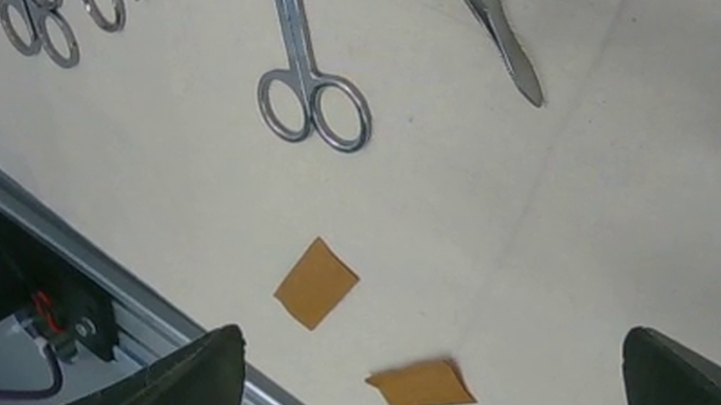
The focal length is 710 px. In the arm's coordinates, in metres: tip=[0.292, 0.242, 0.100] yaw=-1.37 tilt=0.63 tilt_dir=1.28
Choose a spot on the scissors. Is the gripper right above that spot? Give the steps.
Scissors: at (300, 78)
Spot straight below the gripper: (594, 178)
Gap right in the picture ≈ -0.114 m
Gap up in the picture ≈ 0.009 m
Picture right, in the arm's axes = (cos(yaw), sin(yaw)) = (cos(-1.37), sin(-1.37)) = (0.199, -0.980)
Picture up, in the arm's axes = (-sin(yaw), cos(yaw)) = (0.980, 0.199)
Move = gap right · picture right + gap up · picture up = -0.114 · (0.199, -0.980) + 0.009 · (0.980, 0.199) = (-0.014, 0.114) m
New position = tip + move = (0.292, 0.242) + (-0.014, 0.114) = (0.278, 0.356) m
Length of the move = √((-0.014)² + 0.114²) = 0.115 m
Lined up (within 0.02 m)? 0.115 ≥ 0.02, so no
